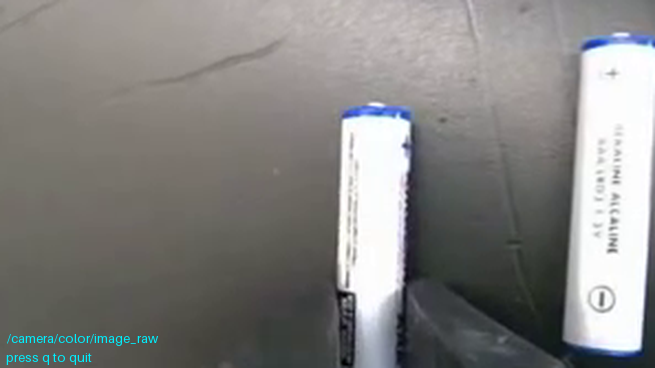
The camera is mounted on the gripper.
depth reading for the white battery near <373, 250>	11 cm
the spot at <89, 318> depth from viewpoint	12 cm
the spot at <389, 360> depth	11 cm
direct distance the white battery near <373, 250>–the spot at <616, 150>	4 cm
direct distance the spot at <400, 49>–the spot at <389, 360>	5 cm
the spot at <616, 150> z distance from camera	10 cm
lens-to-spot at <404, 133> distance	11 cm
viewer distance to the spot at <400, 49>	11 cm
